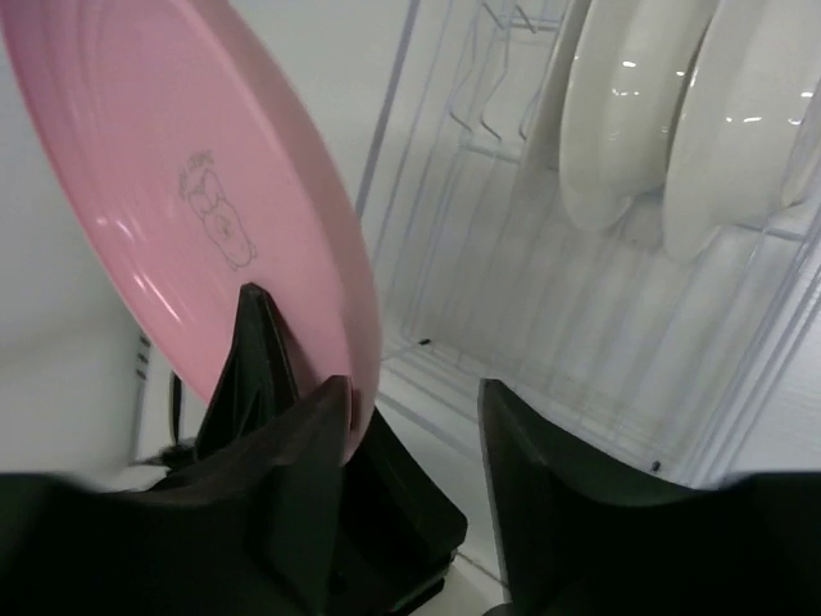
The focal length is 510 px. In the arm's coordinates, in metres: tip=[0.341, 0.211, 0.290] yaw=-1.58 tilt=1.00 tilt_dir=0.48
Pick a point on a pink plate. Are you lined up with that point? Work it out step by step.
Pink plate: at (180, 193)
Spot straight below the gripper: (642, 334)
Offset right in the image ≈ -0.102 m
Offset up in the image ≈ 0.069 m
Image right, in the arm's axes = (cos(yaw), sin(yaw)) = (cos(-1.58), sin(-1.58)) = (-0.009, -1.000)
Image up, in the arm's axes = (-sin(yaw), cos(yaw)) = (1.000, -0.009)
Move = offset right * image right + offset up * image up = -0.102 * (-0.009, -1.000) + 0.069 * (1.000, -0.009) = (0.070, 0.101) m
Goal = tip + move = (0.341, 0.211) + (0.070, 0.101) = (0.411, 0.312) m
Length of the move = sqrt(0.070^2 + 0.101^2) = 0.123 m
Lined up (within 0.02 m)? 0.123 >= 0.02, so no
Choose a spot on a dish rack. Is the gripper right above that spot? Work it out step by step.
Dish rack: at (513, 295)
Spot straight below the gripper: (642, 334)
Offset right in the image ≈ -0.108 m
Offset up in the image ≈ 0.032 m
Image right, in the arm's axes = (cos(yaw), sin(yaw)) = (cos(-1.58), sin(-1.58)) = (-0.009, -1.000)
Image up, in the arm's axes = (-sin(yaw), cos(yaw)) = (1.000, -0.009)
Move = offset right * image right + offset up * image up = -0.108 * (-0.009, -1.000) + 0.032 * (1.000, -0.009) = (0.033, 0.108) m
Goal = tip + move = (0.341, 0.211) + (0.033, 0.108) = (0.374, 0.319) m
Length of the move = sqrt(0.033^2 + 0.108^2) = 0.113 m
Lined up (within 0.02 m)? 0.113 >= 0.02, so no
